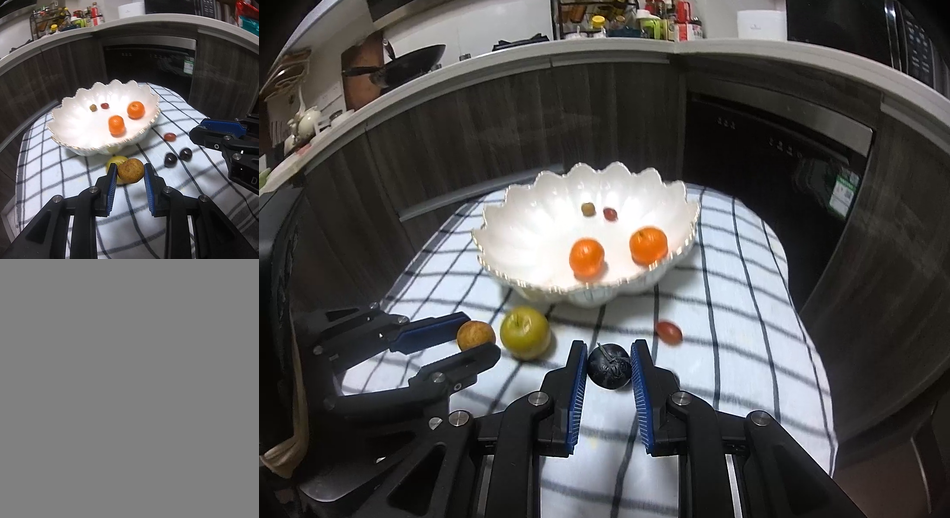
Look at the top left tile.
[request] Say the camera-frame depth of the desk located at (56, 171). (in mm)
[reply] 225 mm
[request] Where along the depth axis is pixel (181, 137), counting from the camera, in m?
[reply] 0.268 m
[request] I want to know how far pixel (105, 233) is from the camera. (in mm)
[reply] 135 mm
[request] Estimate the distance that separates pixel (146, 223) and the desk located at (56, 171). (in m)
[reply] 0.214 m
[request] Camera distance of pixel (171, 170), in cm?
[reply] 21.2 cm
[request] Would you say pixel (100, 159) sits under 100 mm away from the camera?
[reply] no
